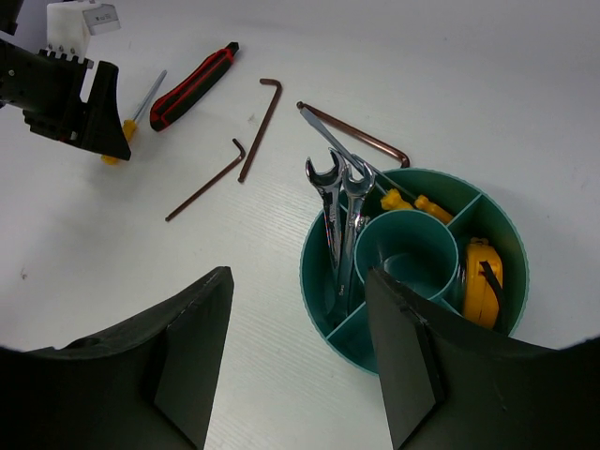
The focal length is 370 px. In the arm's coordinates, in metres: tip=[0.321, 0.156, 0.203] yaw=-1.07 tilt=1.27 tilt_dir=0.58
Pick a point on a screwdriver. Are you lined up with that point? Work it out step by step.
Screwdriver: pixel (129, 124)
Where the gripper would land, going straight down: (342, 315)
Offset right in the picture ~ -0.292 m
Offset up in the picture ~ 0.282 m
Picture right, in the arm's axes = (cos(yaw), sin(yaw)) = (cos(-1.07), sin(-1.07)) = (0.480, -0.877)
Picture up, in the arm's axes = (-sin(yaw), cos(yaw)) = (0.877, 0.480)
Move = offset right * picture right + offset up * picture up = -0.292 * (0.480, -0.877) + 0.282 * (0.877, 0.480) = (0.107, 0.391) m
Goal = tip + move = (0.321, 0.156) + (0.107, 0.391) = (0.428, 0.547) m
Length of the move = sqrt(0.107**2 + 0.391**2) = 0.405 m
Lined up (within 0.02 m)? 0.405 >= 0.02, so no
